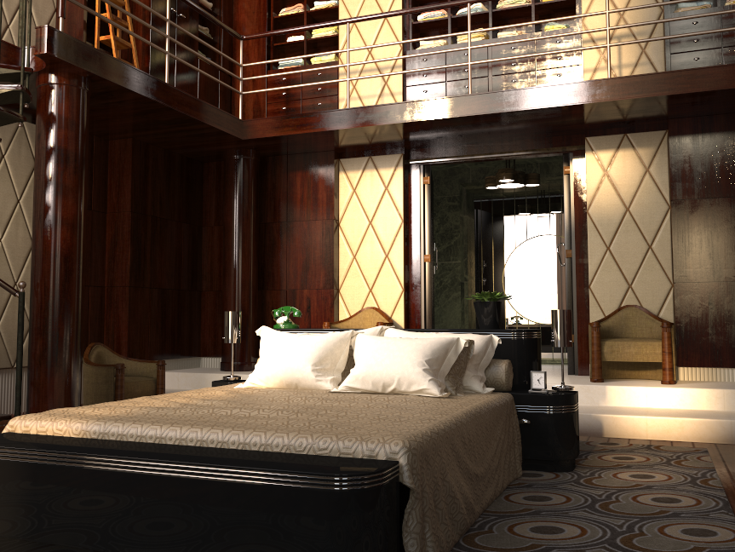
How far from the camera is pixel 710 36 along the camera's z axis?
574cm

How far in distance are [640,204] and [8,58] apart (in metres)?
4.50

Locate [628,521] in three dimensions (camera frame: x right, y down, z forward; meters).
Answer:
(0.91, 0.86, 2.68)

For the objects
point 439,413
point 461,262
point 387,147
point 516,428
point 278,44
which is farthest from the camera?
point 461,262

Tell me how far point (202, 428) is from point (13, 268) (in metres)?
3.56

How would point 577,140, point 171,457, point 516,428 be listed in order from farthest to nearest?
point 577,140, point 516,428, point 171,457

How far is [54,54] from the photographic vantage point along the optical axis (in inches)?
166

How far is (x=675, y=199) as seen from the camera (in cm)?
562

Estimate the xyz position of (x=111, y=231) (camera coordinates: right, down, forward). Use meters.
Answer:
(-2.09, -0.37, 6.12)

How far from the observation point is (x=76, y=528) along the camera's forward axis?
6.99ft

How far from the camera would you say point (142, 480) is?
2059 millimetres

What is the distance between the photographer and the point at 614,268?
5.84 m

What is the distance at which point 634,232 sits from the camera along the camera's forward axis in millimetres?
5800

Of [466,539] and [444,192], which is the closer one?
[466,539]

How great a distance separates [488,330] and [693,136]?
9.12ft

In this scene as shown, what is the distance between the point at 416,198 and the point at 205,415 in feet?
14.0

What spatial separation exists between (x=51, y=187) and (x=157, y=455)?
9.36 ft

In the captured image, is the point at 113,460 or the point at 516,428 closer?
the point at 113,460

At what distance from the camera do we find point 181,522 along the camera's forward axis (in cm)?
201

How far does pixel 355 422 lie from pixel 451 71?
4.64 m

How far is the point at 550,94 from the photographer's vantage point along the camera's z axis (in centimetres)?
534

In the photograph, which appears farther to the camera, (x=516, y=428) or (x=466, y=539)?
(x=516, y=428)

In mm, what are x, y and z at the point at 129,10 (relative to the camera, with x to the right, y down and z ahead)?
(-1856, -2065, 5782)
